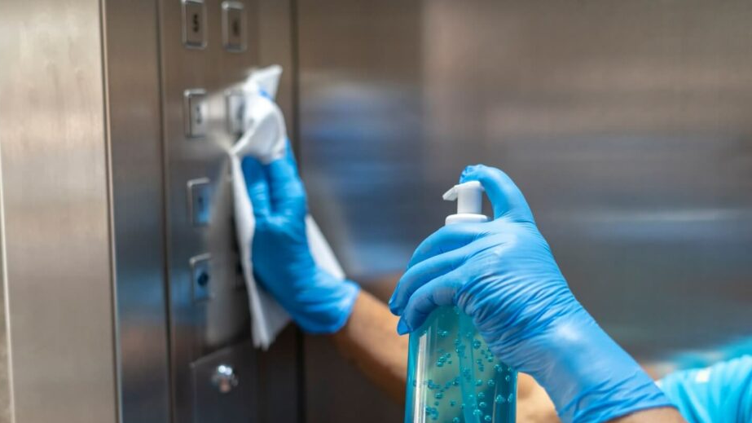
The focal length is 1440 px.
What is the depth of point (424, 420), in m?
0.91
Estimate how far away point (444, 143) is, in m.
1.16
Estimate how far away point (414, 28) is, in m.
1.16
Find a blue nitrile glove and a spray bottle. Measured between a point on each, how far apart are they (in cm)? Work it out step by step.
Blue nitrile glove: pixel (525, 310), depth ≈ 87.9 cm
Spray bottle: pixel (457, 406), depth ≈ 90.4 cm
Gap across the image ≈ 7.2 cm
Depth gap = 90.4 − 87.9 = 2.5 cm
Total distance = √(gap across the image² + depth gap²) = √(7.2² + 2.5²) = 7.6 cm
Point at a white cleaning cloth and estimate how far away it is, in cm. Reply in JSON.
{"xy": [266, 150], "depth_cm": 110.8}
